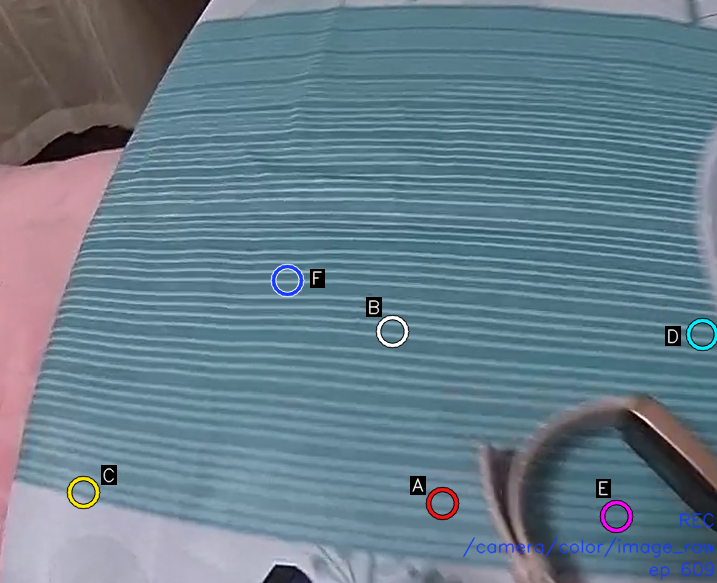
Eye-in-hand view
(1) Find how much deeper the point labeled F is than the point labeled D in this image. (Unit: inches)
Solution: ~1.7 inches.
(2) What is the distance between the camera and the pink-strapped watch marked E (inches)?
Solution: ~5.7 inches.
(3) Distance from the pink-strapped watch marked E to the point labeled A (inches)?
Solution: ~1.8 inches.
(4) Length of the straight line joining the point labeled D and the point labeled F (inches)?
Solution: ~5.2 inches.
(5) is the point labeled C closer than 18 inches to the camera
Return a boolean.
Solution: True
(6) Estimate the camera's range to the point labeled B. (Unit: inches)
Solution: ~7.3 inches.
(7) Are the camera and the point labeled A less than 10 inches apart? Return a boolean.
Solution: True
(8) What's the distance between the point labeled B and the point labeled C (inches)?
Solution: ~4.6 inches.
